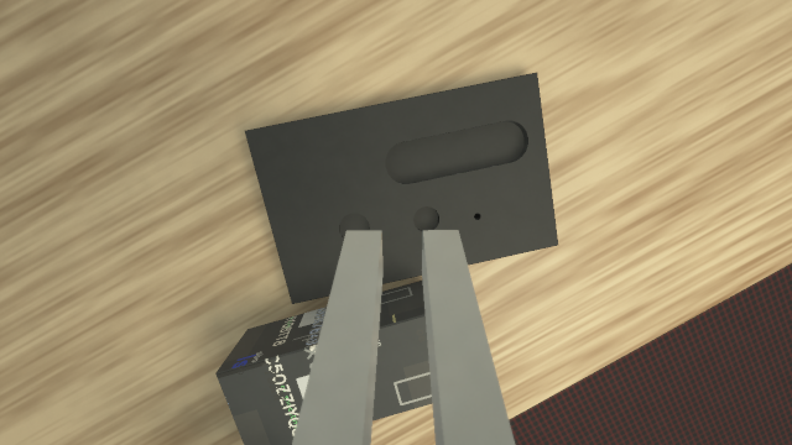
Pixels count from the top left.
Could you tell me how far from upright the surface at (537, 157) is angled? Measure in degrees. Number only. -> 90
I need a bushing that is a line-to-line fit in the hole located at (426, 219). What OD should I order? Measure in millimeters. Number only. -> 16
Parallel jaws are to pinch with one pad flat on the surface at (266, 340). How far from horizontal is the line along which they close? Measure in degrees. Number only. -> 0
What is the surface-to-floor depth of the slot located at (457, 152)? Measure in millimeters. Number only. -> 6
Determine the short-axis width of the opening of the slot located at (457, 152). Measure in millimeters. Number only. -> 25
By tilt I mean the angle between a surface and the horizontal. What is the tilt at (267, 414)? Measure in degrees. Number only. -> 0
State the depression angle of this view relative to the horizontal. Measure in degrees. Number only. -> 79
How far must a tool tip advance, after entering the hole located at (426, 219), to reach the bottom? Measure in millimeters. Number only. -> 5
